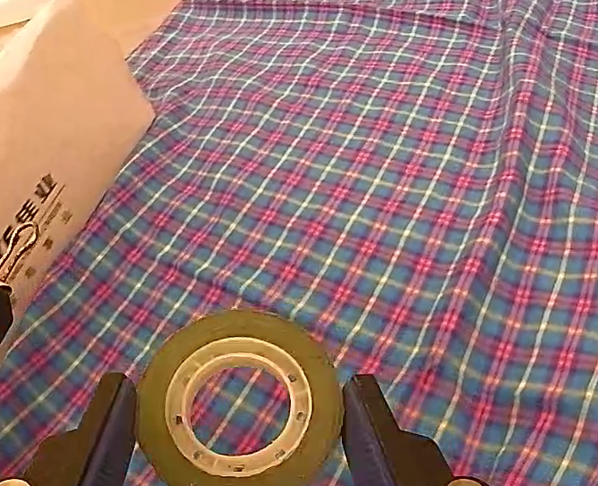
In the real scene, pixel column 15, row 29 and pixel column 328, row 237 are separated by 10.6 inches, point to point.
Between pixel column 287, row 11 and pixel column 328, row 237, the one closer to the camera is pixel column 328, row 237.
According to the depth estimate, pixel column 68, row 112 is 11.4 inches from the camera.
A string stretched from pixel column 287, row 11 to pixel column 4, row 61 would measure 9.2 inches.
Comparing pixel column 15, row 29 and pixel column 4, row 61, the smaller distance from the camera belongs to pixel column 4, row 61.
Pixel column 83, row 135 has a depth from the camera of 12.0 inches.
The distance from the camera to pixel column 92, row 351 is 10.4 inches.
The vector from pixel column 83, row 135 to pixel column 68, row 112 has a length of 0.7 inches.
